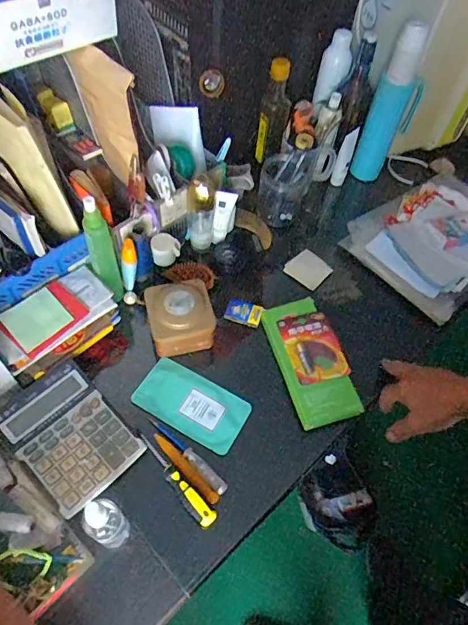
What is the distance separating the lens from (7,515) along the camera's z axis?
563mm

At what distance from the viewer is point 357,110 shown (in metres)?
0.93

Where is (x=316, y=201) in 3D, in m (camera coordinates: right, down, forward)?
(0.165, -0.222, 0.900)

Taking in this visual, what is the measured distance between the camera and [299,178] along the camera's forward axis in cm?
85.5

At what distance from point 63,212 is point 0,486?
1.244ft

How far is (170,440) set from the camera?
0.65m

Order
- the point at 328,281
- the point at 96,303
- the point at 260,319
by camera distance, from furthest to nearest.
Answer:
the point at 328,281 > the point at 260,319 > the point at 96,303

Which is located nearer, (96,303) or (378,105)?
(96,303)

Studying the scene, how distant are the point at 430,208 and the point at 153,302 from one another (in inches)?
22.97

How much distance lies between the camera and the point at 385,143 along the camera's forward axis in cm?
96.0

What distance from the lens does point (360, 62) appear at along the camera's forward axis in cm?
85.8

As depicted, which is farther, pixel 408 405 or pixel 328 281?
pixel 328 281

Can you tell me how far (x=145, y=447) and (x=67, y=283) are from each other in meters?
0.27

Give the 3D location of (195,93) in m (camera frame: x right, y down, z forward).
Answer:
(-0.066, -0.377, 0.777)

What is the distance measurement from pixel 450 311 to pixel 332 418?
0.981 feet

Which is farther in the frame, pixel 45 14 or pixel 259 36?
pixel 259 36

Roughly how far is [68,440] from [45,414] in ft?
0.17

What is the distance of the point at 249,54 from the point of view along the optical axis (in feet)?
2.62

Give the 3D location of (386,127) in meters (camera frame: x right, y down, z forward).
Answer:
(0.314, -0.379, 0.925)

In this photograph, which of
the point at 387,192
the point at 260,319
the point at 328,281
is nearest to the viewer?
the point at 260,319

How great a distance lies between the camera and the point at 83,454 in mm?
608

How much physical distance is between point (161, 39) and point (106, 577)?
799mm

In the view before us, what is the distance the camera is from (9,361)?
0.62 meters
